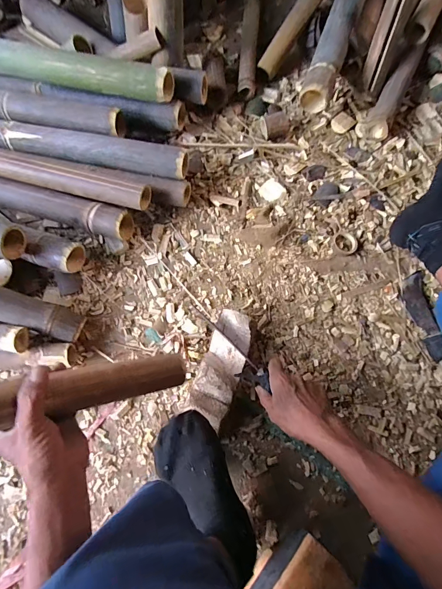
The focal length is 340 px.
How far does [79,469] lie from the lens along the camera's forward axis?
38.2 centimetres

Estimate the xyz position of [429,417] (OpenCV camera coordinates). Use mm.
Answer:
(366, 217, 596)

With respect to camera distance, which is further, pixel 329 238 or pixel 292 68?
pixel 292 68

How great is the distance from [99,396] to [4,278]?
385mm

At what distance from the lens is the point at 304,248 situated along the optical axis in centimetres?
69.9

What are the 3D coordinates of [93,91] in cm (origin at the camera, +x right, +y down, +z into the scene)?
(-26.7, -42.5, 72.5)

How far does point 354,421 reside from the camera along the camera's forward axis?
1.974ft

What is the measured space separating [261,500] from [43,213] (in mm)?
683

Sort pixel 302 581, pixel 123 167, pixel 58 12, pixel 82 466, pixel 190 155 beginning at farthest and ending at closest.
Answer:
pixel 58 12 → pixel 190 155 → pixel 123 167 → pixel 302 581 → pixel 82 466

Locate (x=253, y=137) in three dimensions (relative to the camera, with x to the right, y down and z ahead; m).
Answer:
(0.074, -0.360, 0.791)

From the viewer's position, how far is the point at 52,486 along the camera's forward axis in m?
0.348

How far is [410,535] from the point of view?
13.79 inches

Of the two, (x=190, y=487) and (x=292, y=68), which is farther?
(x=292, y=68)

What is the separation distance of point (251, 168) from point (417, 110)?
408mm

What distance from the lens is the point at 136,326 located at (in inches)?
26.25

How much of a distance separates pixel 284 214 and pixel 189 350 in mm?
338

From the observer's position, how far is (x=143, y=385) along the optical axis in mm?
463

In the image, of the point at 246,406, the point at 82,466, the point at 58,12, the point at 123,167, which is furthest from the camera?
the point at 58,12

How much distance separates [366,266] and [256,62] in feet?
1.863

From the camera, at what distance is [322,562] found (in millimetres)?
448

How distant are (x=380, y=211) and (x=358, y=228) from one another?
5.9cm

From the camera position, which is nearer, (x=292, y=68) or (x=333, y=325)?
(x=333, y=325)

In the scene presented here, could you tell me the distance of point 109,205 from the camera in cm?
66.8
